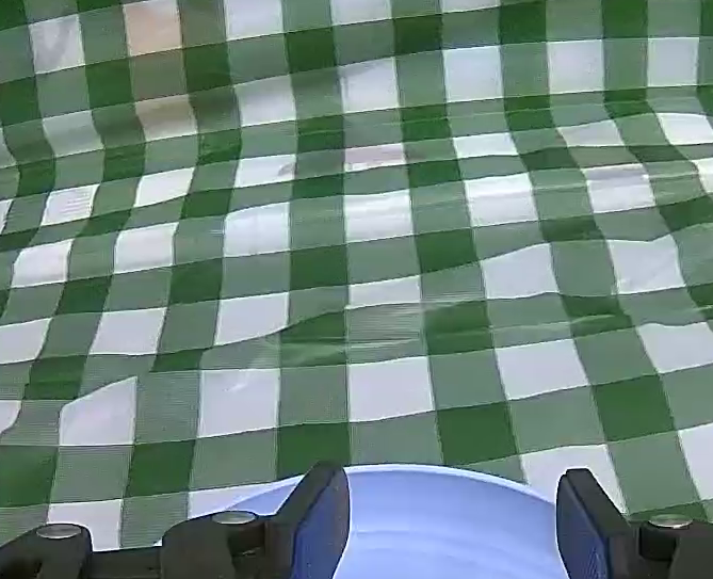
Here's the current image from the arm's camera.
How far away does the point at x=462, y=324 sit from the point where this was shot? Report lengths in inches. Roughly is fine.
13 inches
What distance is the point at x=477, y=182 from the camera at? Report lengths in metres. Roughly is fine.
0.39 metres
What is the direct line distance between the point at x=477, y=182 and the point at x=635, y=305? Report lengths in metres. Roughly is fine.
0.11 metres
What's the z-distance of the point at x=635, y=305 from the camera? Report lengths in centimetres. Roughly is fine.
32 centimetres
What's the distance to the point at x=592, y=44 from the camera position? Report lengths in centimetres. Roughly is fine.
42 centimetres
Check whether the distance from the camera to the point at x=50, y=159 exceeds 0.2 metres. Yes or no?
yes
